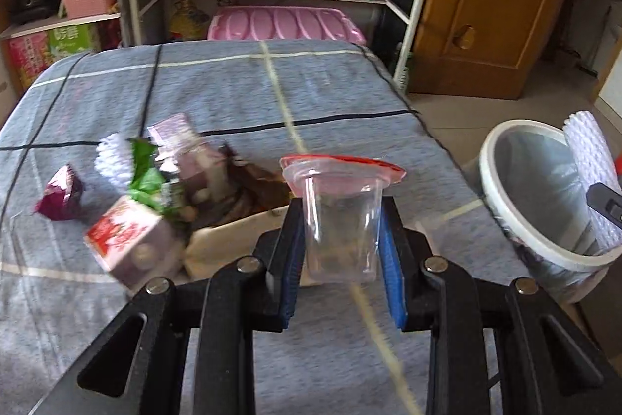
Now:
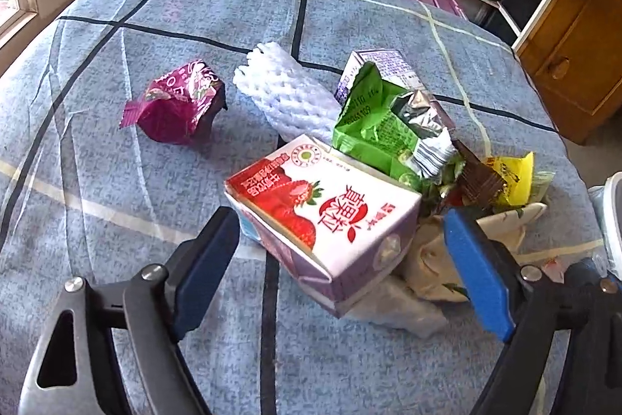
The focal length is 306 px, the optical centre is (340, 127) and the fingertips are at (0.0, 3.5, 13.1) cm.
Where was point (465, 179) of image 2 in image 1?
[258, 193]
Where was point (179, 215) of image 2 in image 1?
[77, 263]
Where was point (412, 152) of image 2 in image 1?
[161, 190]
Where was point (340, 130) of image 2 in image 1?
[132, 187]
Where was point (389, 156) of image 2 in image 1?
[149, 197]
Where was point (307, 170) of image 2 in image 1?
[121, 216]
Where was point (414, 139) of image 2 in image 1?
[163, 182]
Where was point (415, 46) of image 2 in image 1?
[245, 88]
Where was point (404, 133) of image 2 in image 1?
[159, 179]
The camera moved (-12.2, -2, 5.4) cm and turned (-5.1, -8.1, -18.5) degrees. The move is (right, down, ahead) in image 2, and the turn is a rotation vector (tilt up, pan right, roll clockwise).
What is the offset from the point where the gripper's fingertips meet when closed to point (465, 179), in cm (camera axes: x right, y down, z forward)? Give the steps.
Match in image 1: (258, 193)
Lens distortion: too large to triangulate
Depth ≈ 18.5 cm
Right of the camera ≈ 8.1 cm
Down from the camera ≈ 3.4 cm
From the fingertips = (right, down, depth) − fingertips = (8.1, 3.4, 18.5) − (0.0, 3.5, 13.1) = (8.1, -0.1, 5.4) cm
If I closed now, would that point be between the fingertips? no
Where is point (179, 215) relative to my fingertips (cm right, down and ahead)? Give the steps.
Match in image 1: (77, 263)
Lens distortion: too large to triangulate
Depth ≈ 13.5 cm
Right of the camera ≈ -8.2 cm
Down from the camera ≈ 4.5 cm
From the fingertips = (right, down, depth) − fingertips = (-8.2, 4.5, 13.5) − (0.0, 3.5, 13.1) = (-8.2, 1.0, 0.4) cm
If I closed now, would that point be between the fingertips? no
